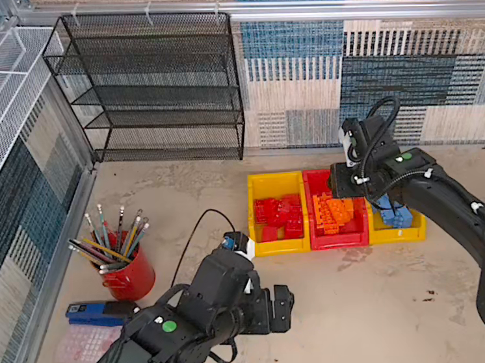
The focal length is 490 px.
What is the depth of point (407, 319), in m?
0.948
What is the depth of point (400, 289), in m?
0.996
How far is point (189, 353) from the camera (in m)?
0.542
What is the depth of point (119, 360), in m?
0.511
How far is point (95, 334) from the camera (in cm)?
92.1
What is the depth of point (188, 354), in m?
0.542
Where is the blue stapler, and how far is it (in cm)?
(87, 313), 92.4 cm
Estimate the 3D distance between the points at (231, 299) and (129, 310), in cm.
38.3
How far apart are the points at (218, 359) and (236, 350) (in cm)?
6.0
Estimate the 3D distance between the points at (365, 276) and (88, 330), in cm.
54.6
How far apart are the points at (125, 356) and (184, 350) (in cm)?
6.1
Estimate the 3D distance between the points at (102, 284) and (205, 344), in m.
0.441
